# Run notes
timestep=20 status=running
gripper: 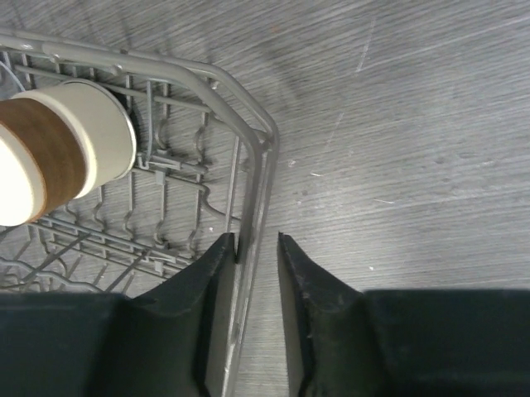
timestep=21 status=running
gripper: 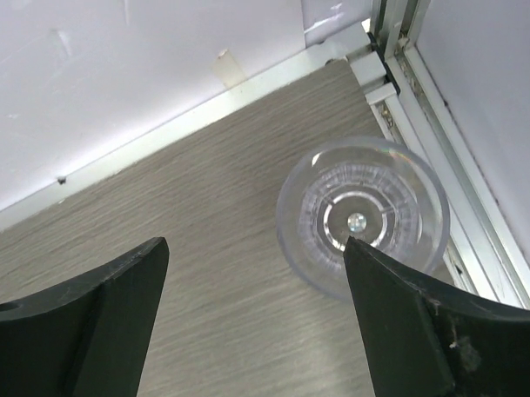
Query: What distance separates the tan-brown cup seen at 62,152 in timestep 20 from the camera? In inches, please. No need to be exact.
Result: 7 inches
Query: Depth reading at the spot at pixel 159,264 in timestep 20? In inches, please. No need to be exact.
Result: 11 inches
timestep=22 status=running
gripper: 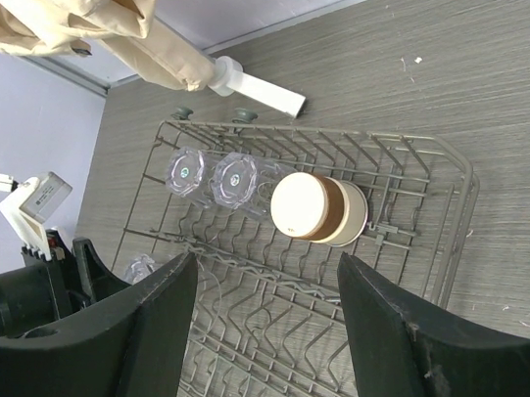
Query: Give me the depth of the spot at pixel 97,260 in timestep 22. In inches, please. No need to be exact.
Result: 13 inches
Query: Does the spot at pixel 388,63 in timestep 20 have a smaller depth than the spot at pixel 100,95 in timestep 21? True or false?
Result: true
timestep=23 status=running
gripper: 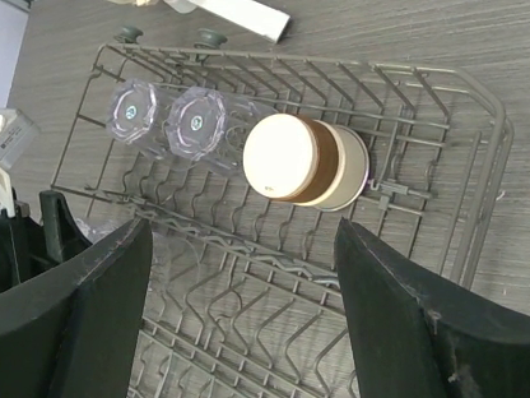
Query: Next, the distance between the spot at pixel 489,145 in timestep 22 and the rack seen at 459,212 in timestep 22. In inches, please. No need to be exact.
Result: 4 inches
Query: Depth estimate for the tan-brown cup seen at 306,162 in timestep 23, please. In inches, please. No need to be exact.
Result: 14 inches
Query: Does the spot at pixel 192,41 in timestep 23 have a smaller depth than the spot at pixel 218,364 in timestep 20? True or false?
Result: false
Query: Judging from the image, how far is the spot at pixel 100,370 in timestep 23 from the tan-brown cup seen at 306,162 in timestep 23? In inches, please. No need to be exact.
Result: 11 inches
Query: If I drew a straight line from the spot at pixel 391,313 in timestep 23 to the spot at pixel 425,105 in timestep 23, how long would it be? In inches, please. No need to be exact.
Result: 14 inches
